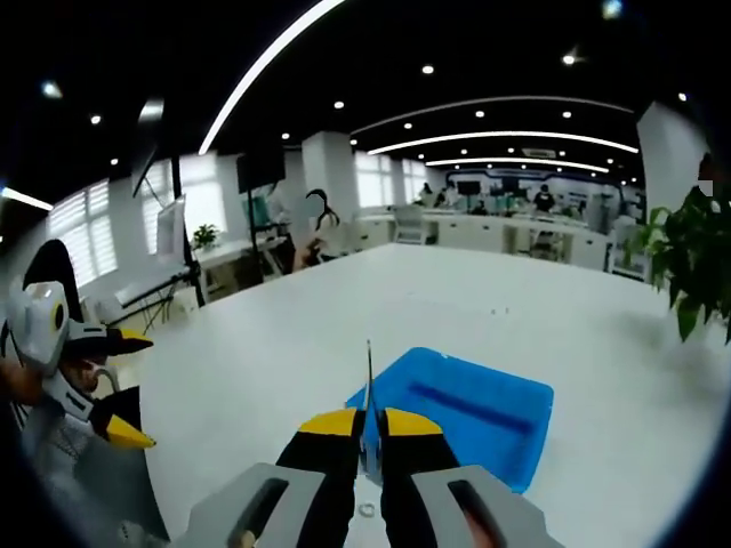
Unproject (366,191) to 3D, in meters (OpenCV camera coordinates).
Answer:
(-0.045, -2.345, 5.190)

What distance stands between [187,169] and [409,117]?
13.311 feet

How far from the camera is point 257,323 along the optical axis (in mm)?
481

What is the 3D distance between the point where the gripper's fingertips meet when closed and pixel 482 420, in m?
0.159

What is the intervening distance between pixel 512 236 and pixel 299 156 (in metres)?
4.330

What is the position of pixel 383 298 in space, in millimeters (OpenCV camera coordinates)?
(35, 11, 553)

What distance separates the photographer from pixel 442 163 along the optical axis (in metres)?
5.038

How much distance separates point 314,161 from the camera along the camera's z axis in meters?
3.841

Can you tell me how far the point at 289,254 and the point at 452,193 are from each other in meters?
4.184

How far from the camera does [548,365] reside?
0.261 meters

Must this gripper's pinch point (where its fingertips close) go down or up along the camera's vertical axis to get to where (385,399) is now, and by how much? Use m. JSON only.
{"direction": "down", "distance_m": 0.049}

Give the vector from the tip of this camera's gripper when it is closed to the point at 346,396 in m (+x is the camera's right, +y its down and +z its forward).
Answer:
(-0.030, 0.062, 0.147)

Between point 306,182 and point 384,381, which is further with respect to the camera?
point 306,182

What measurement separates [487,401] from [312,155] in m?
4.610

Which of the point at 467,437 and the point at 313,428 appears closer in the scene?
the point at 313,428

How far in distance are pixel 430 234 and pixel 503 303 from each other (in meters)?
2.667

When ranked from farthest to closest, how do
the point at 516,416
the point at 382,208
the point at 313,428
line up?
the point at 382,208 > the point at 516,416 > the point at 313,428

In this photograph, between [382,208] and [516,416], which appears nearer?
[516,416]

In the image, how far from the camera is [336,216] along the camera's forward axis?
2.235m

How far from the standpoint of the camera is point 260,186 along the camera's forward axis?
1.650 meters

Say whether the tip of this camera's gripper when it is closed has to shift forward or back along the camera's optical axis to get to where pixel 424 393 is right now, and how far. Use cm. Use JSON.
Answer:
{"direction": "forward", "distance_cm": 13.3}

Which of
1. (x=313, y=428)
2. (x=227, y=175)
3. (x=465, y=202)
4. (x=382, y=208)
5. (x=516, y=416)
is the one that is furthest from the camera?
(x=382, y=208)

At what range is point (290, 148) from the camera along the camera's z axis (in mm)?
4221

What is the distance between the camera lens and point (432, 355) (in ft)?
0.833

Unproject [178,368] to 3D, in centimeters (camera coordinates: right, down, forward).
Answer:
(-34.1, 13.5, 32.3)

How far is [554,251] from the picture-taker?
10.784ft

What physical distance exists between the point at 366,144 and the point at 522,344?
19.296 ft
